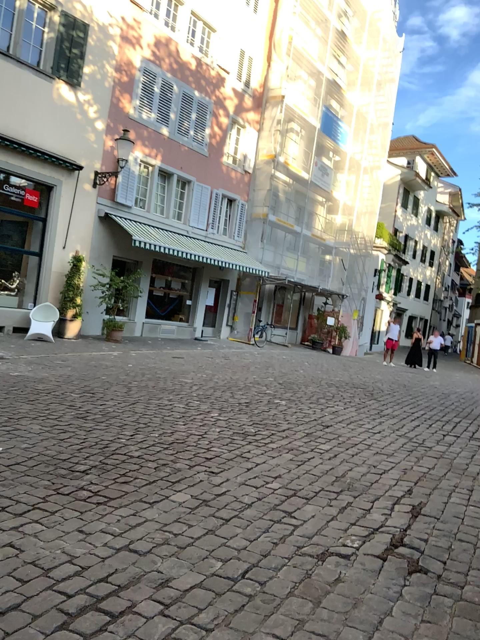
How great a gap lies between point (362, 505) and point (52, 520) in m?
2.02

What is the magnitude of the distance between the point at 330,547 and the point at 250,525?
50 cm

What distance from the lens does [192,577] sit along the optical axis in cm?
250

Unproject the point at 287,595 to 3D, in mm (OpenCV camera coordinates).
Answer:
(218, 1270, 2406)

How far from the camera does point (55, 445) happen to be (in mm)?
4477

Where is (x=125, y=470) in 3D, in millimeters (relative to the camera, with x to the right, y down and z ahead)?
(-857, 1179, 4012)

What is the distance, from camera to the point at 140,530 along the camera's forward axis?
2.98 meters

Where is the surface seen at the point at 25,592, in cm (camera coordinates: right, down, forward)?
(-91, 119, 228)

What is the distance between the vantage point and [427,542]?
3.11 metres

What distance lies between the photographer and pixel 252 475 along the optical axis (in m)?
4.18

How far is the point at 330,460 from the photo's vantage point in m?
4.84

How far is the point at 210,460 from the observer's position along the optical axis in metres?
4.50

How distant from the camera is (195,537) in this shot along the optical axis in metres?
2.94

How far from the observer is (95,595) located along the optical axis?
2293mm
